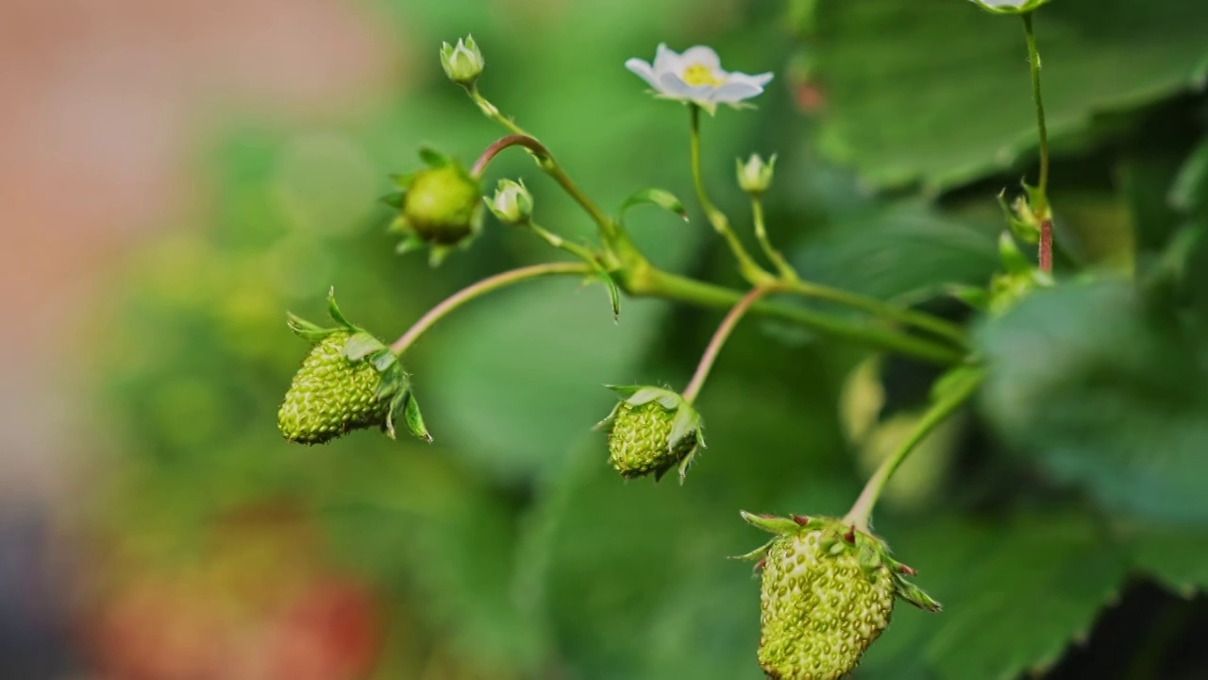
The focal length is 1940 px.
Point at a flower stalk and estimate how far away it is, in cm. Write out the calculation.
Pixel: (717, 215)
Edges: (689, 104), (754, 283)
Apparent size = √((754 − 689)² + (283 − 104)²) = 190 px
Actual size ≈ 3.2 cm
Distance from the camera = focal length × actual size / apparent size = 1940 × 3.2 / 190 = 32.7 cm
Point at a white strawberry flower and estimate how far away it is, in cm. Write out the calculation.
Pixel: (697, 77)
Edges: (625, 63), (763, 91)
Apparent size = √((763 − 625)² + (91 − 63)²) = 141 px
Actual size ≈ 2.2 cm
Distance from the camera = focal length × actual size / apparent size = 1940 × 2.2 / 141 = 30.3 cm
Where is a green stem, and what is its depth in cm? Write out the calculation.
Pixel: (789, 313)
Edges: (617, 274), (963, 358)
Apparent size = √((963 − 617)² + (358 − 274)²) = 356 px
Actual size ≈ 6.1 cm
Distance from the camera = focal length × actual size / apparent size = 1940 × 6.1 / 356 = 33.2 cm
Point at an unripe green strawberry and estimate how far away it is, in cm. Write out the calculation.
Pixel: (825, 595)
Edges: (801, 678), (845, 525)
Apparent size = √((845 − 801)² + (678 − 525)²) = 159 px
Actual size ≈ 2.3 cm
Distance from the camera = focal length × actual size / apparent size = 1940 × 2.3 / 159 = 28.1 cm
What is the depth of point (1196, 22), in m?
0.389
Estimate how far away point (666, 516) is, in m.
0.473
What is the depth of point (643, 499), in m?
0.478
